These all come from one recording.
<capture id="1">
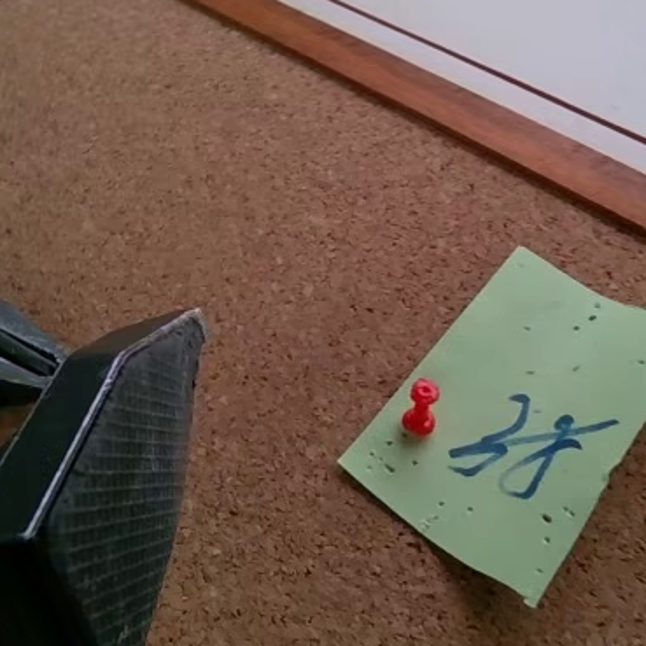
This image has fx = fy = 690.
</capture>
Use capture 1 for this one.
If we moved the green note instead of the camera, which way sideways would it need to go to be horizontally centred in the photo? Left
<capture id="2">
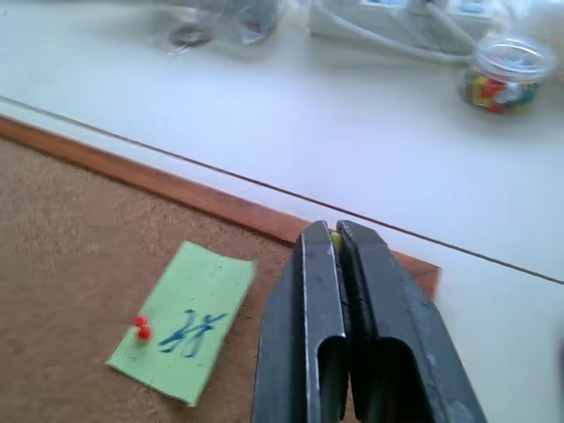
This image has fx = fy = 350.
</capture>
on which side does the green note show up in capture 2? Left
